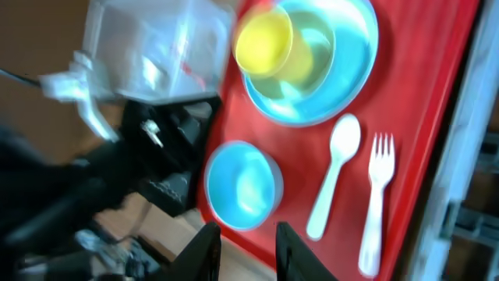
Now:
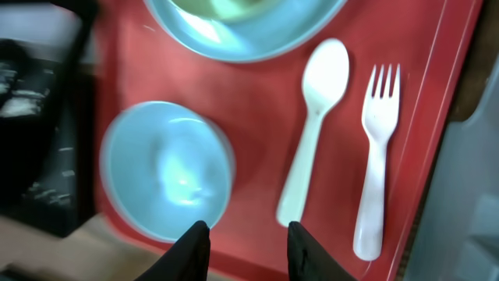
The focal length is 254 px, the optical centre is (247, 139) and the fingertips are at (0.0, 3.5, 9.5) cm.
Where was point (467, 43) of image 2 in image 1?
[437, 125]
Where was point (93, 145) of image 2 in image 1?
[202, 164]
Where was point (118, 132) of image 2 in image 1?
[217, 158]
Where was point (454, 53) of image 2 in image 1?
[430, 130]
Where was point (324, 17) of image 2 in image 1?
[347, 99]
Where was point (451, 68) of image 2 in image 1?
[428, 140]
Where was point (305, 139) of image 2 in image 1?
[328, 177]
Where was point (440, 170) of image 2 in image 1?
[426, 213]
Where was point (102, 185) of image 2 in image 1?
[202, 190]
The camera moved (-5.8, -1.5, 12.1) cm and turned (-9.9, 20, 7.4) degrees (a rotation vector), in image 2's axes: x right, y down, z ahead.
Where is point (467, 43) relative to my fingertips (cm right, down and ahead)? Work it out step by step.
Match in image 1: (437, 125)
Lens distortion: small
Without the rotation = (437, 125) rotated by (9.9, -20, -7.4) degrees = (322, 70)
Parallax in x = 322 - 467 = -145 px
Pixels from centre = 322 - 247 = 75 px
Depth = (focal length * move right - pixels from centre * move ahead) / parallax = (254 * (-5.8) - 75 * 12.1) / (-145) = (-1473.2 - 907.5) / (-145) = -2380.7 / (-145) = 16.4 cm
Right of the camera ~ 14.4 cm
Down from the camera ~ -6.3 cm
Offset = (right, down, depth) - fingertips = (14.4, -6.3, 16.4) - (0.0, 3.5, 9.5) = (14.4, -9.8, 6.9) cm
Is that point where the fingertips would close? no
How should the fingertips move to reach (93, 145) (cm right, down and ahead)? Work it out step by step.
Match in image 1: (202, 164)
Lens distortion: small
Without the rotation = (202, 164) rotated by (9.9, -20, -7.4) degrees = (102, 133)
Parallax in y = 133 - 145 = -12 px
Pixels from centre = 133 - 139 = -6 px
Depth = (focal length * move down - pixels from centre * move ahead) / parallax = (254 * (-1.5) - (-6) * 12.1) / (-12) = (-381 - (-72.6)) / (-12) = -308.4 / (-12) = 25.7 cm
Right of the camera ~ -15.8 cm
Down from the camera ~ 0.6 cm
Offset = (right, down, depth) - fingertips = (-15.8, 0.6, 25.7) - (0.0, 3.5, 9.5) = (-15.8, -2.9, 16.2) cm
Is that point where the fingertips would close? no
